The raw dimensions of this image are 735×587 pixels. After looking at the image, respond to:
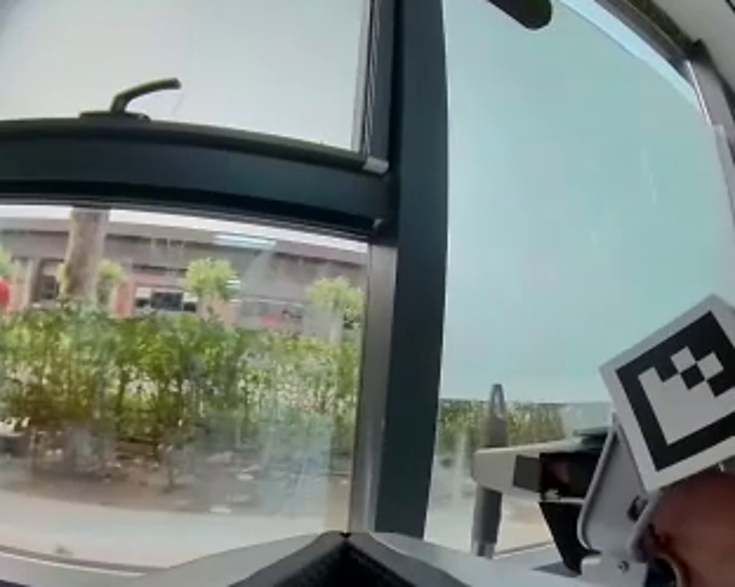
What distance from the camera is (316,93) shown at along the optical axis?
552 mm

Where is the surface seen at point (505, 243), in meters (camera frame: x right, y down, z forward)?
(0.256, -0.097, 0.654)

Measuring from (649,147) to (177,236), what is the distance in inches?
51.76

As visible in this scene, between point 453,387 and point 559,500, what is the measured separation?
397mm

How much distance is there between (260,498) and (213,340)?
0.251 meters

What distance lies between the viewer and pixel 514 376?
61.3cm

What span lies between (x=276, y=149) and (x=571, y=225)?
622 mm

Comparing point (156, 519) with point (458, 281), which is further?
point (458, 281)

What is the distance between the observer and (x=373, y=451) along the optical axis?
0.441 metres

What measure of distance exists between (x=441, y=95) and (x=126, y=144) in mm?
487

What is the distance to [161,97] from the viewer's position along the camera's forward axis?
473 millimetres

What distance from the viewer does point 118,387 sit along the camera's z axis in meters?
0.431

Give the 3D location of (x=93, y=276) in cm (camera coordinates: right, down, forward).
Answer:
(-40.2, -3.9, 44.7)

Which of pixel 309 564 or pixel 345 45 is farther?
pixel 345 45

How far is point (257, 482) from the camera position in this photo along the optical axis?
1.529 ft

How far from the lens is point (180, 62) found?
49.1 centimetres

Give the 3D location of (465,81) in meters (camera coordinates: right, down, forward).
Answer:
(0.205, -0.449, 0.707)

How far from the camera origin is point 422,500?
0.429 meters

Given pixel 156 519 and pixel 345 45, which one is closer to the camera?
pixel 156 519

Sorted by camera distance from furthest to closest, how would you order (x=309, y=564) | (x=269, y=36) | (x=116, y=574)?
1. (x=269, y=36)
2. (x=116, y=574)
3. (x=309, y=564)

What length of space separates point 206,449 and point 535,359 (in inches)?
23.55

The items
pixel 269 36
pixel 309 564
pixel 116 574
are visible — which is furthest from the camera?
pixel 269 36

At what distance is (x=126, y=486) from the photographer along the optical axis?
403mm
